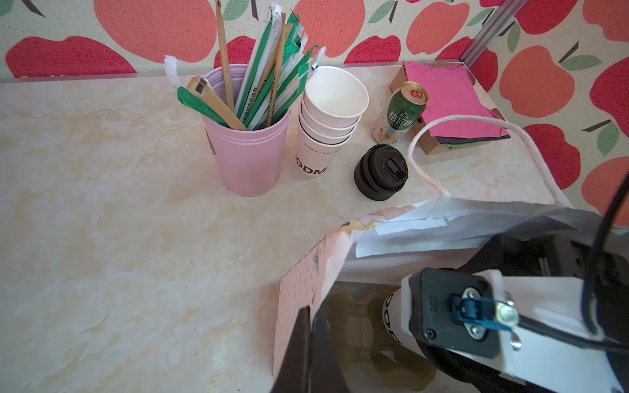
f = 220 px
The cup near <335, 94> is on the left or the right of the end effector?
right
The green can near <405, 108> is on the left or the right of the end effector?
right
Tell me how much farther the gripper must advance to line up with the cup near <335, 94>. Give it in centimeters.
28.6
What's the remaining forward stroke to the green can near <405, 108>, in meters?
0.354
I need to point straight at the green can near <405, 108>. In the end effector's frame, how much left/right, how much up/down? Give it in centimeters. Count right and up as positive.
17.7, 3.6
